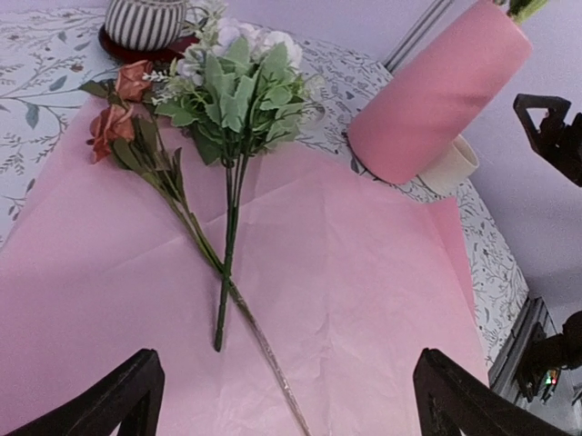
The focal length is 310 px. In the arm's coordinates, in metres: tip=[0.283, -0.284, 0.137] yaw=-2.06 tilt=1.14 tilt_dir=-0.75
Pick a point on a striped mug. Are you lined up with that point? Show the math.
Striped mug: pixel (138, 24)
Where the gripper would land if lowered vertically: (199, 385)
Error right in the picture: about -0.149 m
Error up in the picture: about 0.315 m
Picture right, in the arm's axes = (cos(yaw), sin(yaw)) = (cos(-2.06), sin(-2.06)) = (-0.470, -0.883)
Picture up, in the arm's axes = (-sin(yaw), cos(yaw)) = (0.883, -0.470)
Move = error right * picture right + error up * picture up = -0.149 * (-0.470, -0.883) + 0.315 * (0.883, -0.470) = (0.348, -0.016) m
New position = tip + move = (0.283, -0.284) + (0.348, -0.016) = (0.631, -0.300) m
Length of the move = sqrt(0.348^2 + (-0.016)^2) = 0.348 m
Lined up (within 0.02 m)? 0.348 >= 0.02, so no
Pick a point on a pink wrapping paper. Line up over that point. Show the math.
Pink wrapping paper: pixel (352, 276)
Where the gripper would land if lowered vertically: (199, 385)
Error right in the picture: about 0.139 m
Error up in the picture: about 0.113 m
Picture right, in the arm's axes = (cos(yaw), sin(yaw)) = (cos(-2.06), sin(-2.06)) = (-0.470, -0.883)
Picture up, in the arm's axes = (-sin(yaw), cos(yaw)) = (0.883, -0.470)
Move = error right * picture right + error up * picture up = 0.139 * (-0.470, -0.883) + 0.113 * (0.883, -0.470) = (0.034, -0.176) m
New position = tip + move = (0.283, -0.284) + (0.034, -0.176) = (0.317, -0.460) m
Length of the move = sqrt(0.034^2 + (-0.176)^2) = 0.179 m
Lined up before moving (within 0.02 m)? 0.179 >= 0.02, so no
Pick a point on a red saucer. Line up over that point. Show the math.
Red saucer: pixel (128, 56)
Where the gripper would land if lowered vertically: (199, 385)
Error right in the picture: about -0.149 m
Error up in the picture: about 0.308 m
Picture right, in the arm's axes = (cos(yaw), sin(yaw)) = (cos(-2.06), sin(-2.06)) = (-0.470, -0.883)
Picture up, in the arm's axes = (-sin(yaw), cos(yaw)) = (0.883, -0.470)
Move = error right * picture right + error up * picture up = -0.149 * (-0.470, -0.883) + 0.308 * (0.883, -0.470) = (0.342, -0.013) m
New position = tip + move = (0.283, -0.284) + (0.342, -0.013) = (0.625, -0.297) m
Length of the move = sqrt(0.342^2 + (-0.013)^2) = 0.342 m
Lined up before moving (within 0.02 m)? 0.342 >= 0.02, so no
